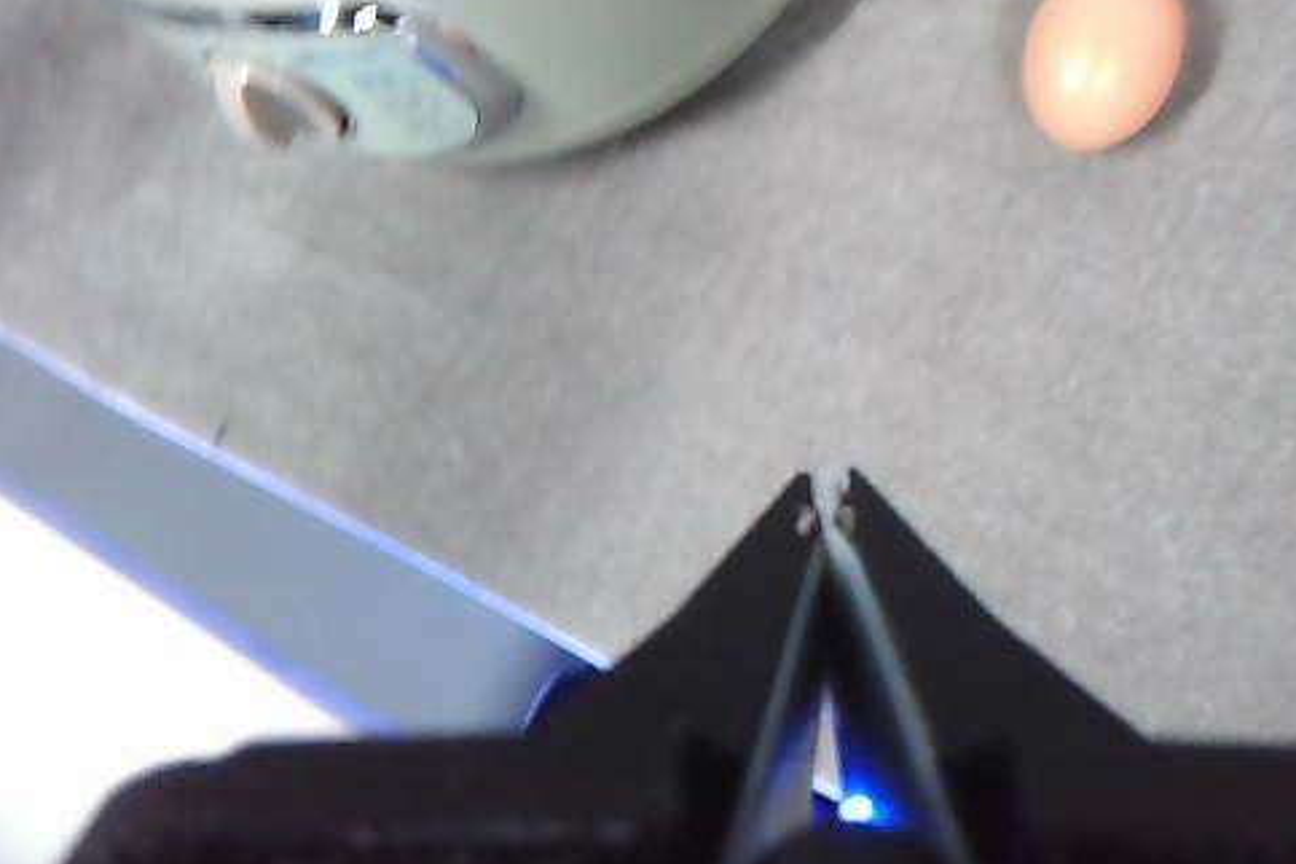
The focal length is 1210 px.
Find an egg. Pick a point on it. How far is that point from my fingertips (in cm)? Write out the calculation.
Where the fingertips would meet: at (827, 503), depth ~ 13.4 cm
Egg: at (1104, 57), depth ~ 33.2 cm
Ahead = object depth - fingertip depth = 33.2 - 13.4 = 19.8 cm
Right of the fingertips ~ 7.6 cm
Down from the fingertips ~ -8.4 cm
Total distance = sqrt(ahead**2 + right**2 + down**2) = sqrt(19.8**2 + 7.6**2 + (-8.4)**2) = 22.8 cm
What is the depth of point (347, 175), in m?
0.439
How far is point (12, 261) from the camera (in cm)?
47.3
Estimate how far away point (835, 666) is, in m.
0.111
